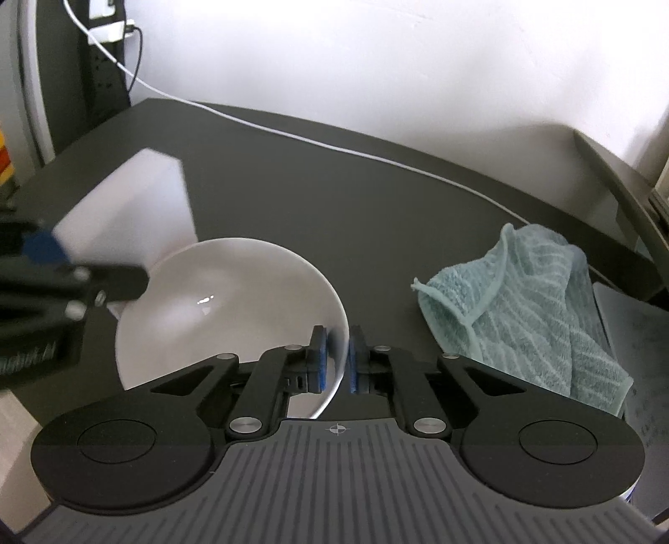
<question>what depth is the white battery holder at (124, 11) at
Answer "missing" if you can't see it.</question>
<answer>missing</answer>
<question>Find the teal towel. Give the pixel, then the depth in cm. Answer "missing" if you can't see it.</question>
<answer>(531, 310), 22.9 cm</answer>
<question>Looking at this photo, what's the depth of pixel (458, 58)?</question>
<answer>30.2 cm</answer>
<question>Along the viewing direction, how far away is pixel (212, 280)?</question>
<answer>15.7 cm</answer>
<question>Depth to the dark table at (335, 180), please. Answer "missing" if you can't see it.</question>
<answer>32.4 cm</answer>
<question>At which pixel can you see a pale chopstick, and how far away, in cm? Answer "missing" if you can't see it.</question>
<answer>missing</answer>
